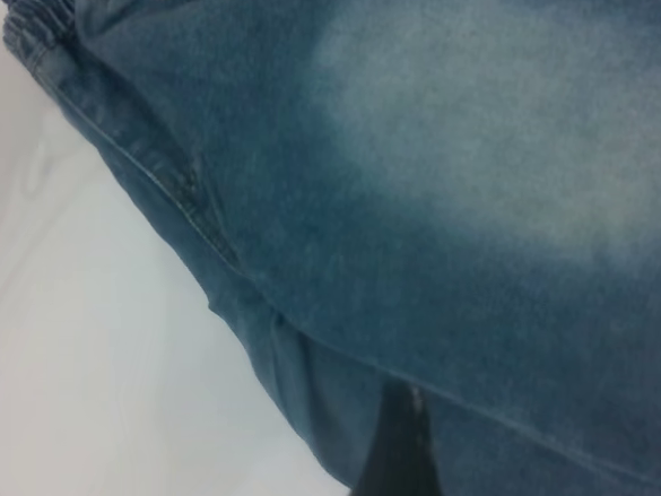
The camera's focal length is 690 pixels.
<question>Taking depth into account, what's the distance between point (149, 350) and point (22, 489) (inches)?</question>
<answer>about 4.4 in</answer>
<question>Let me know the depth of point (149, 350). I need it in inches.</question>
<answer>about 14.3 in</answer>
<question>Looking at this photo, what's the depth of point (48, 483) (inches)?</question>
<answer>about 14.9 in</answer>
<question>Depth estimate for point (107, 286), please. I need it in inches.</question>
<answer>about 15.3 in</answer>
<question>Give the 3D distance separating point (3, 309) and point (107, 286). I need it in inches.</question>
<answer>about 3.6 in</answer>
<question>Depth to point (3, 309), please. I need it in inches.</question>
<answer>about 17.0 in</answer>
